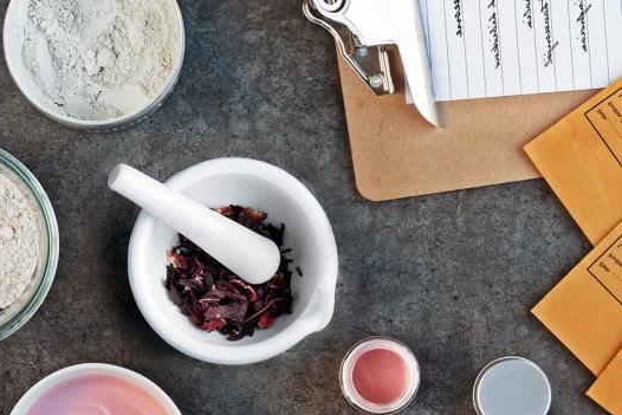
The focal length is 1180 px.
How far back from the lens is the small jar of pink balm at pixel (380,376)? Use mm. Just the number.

620

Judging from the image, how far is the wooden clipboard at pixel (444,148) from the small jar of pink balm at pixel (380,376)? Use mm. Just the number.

125

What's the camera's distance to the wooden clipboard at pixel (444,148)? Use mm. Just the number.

625

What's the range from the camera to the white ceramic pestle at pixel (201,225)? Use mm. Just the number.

555

